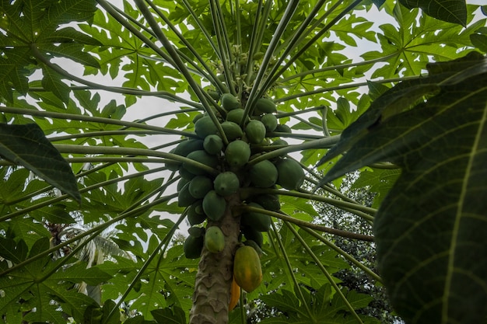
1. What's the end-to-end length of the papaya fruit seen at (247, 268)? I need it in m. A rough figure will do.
0.18 m
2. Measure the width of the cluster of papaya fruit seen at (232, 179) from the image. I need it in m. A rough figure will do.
0.55 m
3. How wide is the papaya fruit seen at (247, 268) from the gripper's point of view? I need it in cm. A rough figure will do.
11 cm
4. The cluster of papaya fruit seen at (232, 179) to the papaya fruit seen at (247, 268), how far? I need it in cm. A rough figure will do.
35 cm
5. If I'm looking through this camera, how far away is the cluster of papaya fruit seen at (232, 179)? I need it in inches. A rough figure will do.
90 in
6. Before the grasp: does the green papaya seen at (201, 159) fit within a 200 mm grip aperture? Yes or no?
yes
